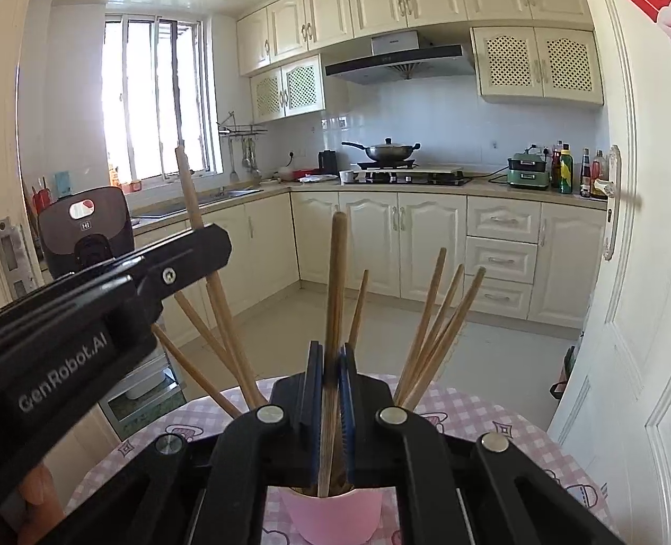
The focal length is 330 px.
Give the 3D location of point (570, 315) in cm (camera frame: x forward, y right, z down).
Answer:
(143.9, 128.6, 23.9)

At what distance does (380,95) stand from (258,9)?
4.088ft

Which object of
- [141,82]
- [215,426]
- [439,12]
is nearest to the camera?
[215,426]

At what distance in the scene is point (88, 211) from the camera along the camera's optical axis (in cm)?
64.2

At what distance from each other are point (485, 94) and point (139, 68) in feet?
7.476

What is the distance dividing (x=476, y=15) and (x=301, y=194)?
1621mm

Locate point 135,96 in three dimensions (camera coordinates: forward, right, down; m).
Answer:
(1.703, -1.368, -1.214)

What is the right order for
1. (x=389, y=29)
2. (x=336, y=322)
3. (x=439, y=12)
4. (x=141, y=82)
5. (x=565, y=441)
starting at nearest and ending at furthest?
(x=336, y=322) < (x=565, y=441) < (x=439, y=12) < (x=389, y=29) < (x=141, y=82)

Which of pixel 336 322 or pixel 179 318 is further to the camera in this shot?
pixel 179 318

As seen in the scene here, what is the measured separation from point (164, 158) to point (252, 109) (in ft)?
2.933

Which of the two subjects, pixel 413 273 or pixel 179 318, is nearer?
pixel 179 318

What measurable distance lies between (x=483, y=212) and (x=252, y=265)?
139.6 centimetres

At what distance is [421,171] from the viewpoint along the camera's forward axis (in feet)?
5.957

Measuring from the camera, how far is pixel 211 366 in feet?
5.236

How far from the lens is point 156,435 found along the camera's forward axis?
1.085ft

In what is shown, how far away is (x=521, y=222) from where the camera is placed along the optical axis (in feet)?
4.777

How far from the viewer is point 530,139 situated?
5.499 feet

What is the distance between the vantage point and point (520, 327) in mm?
1627

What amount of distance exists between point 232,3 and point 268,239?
1.922m

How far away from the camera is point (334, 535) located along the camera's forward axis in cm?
19.2

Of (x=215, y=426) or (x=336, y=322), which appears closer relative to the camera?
(x=336, y=322)

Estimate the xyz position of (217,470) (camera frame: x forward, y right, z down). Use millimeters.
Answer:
(56, -24, 41)

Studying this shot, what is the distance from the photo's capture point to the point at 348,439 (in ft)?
0.241
